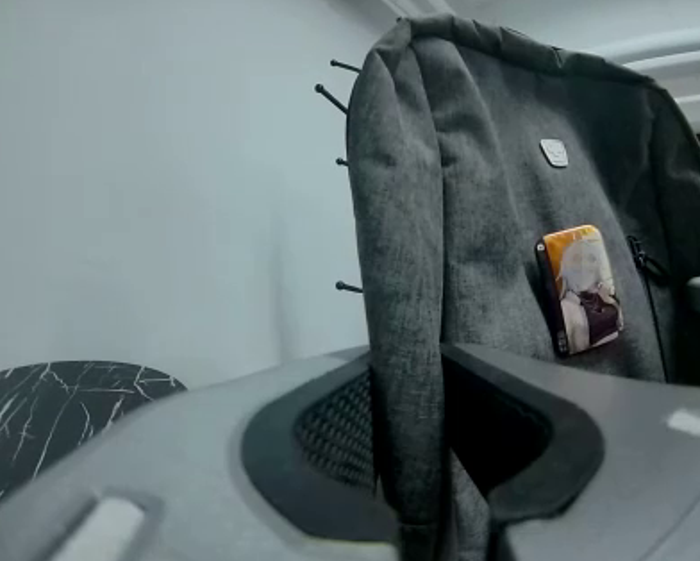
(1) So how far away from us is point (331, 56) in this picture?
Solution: 125.1 cm
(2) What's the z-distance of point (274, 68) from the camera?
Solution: 108.0 cm
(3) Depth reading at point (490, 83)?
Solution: 12.1 cm
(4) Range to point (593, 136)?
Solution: 12.4 cm
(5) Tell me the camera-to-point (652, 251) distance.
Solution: 11.6 cm
